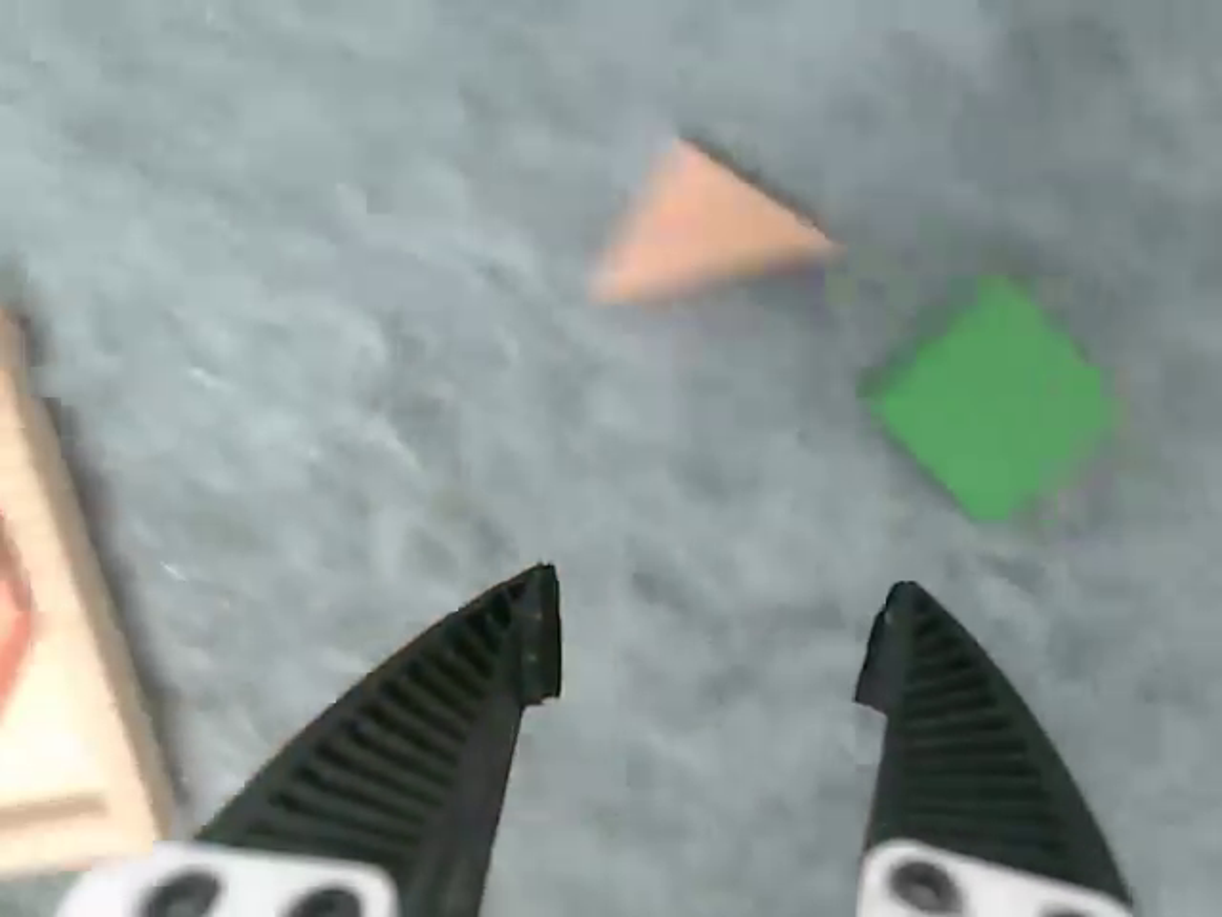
Tell me if the green square at x=999, y=405 would slide into a 6.9 cm opening without touching the sides.
(1) No (2) Yes
(2) Yes
Now find how far the green square at x=999, y=405 is from the tan triangle at x=701, y=228.
(1) 6.9 cm (2) 3.6 cm
(1) 6.9 cm
Please report the distance between the lens and the tan triangle at x=701, y=228.
(1) 17.0 cm (2) 6.1 cm (3) 12.1 cm (4) 8.6 cm
(1) 17.0 cm
